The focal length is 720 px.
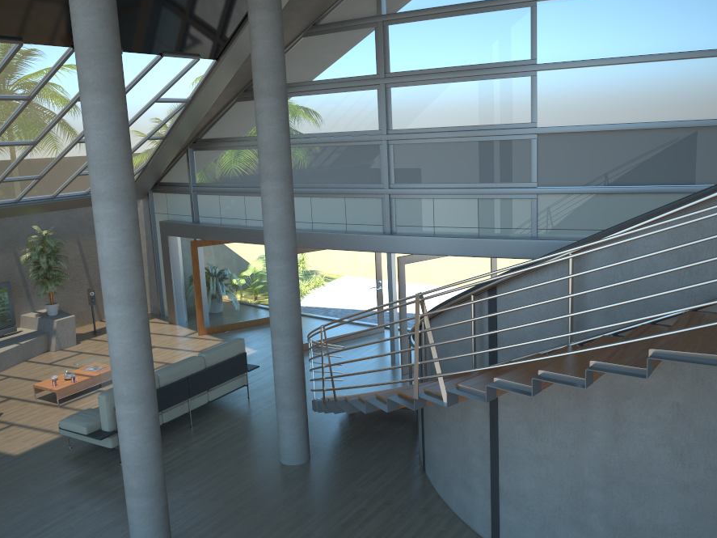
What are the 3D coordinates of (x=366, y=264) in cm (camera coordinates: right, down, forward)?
(16, -10, 1397)

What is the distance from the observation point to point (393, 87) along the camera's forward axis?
37.9 ft

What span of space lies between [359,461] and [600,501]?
141 inches

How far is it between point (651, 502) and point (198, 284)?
10718 millimetres

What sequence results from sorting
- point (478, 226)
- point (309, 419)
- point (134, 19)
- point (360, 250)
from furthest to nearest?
point (360, 250), point (478, 226), point (309, 419), point (134, 19)

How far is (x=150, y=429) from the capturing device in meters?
6.65

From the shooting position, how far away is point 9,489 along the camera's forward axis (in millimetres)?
8480

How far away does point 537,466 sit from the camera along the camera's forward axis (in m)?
6.23

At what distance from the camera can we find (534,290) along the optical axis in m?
5.96

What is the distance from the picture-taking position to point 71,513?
785 cm

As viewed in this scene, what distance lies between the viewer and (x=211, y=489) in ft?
27.1

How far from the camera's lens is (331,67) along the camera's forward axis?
1210 centimetres

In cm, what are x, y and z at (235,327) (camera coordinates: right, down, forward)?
(-259, 123, 1512)

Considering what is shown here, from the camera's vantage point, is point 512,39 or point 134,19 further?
point 512,39

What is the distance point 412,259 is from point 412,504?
15.6 ft

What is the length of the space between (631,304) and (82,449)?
24.1ft

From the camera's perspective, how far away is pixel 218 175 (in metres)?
14.3

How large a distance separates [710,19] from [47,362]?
12.3 meters

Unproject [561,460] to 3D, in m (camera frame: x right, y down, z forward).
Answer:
(1.70, 1.60, 6.02)

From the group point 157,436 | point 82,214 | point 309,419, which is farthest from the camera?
point 82,214

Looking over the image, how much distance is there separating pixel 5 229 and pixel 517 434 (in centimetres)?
1183

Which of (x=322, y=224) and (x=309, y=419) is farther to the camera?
(x=322, y=224)
